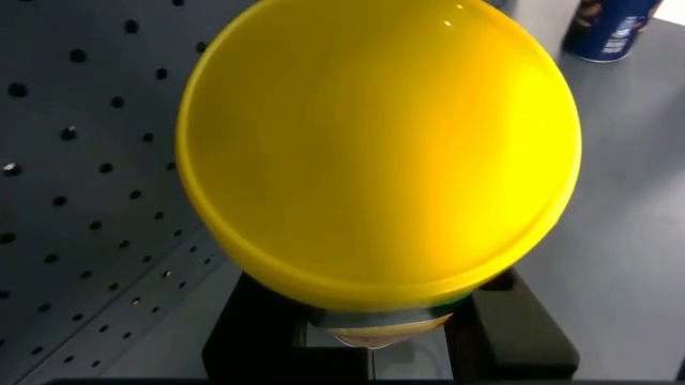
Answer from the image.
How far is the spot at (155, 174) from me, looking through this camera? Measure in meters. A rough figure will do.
0.22 m.
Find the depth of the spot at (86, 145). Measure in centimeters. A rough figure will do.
19 cm.
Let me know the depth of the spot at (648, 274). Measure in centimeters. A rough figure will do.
25 cm.
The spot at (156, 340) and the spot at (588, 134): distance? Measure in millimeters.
413 mm.
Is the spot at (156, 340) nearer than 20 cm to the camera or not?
No.
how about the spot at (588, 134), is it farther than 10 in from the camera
Yes.
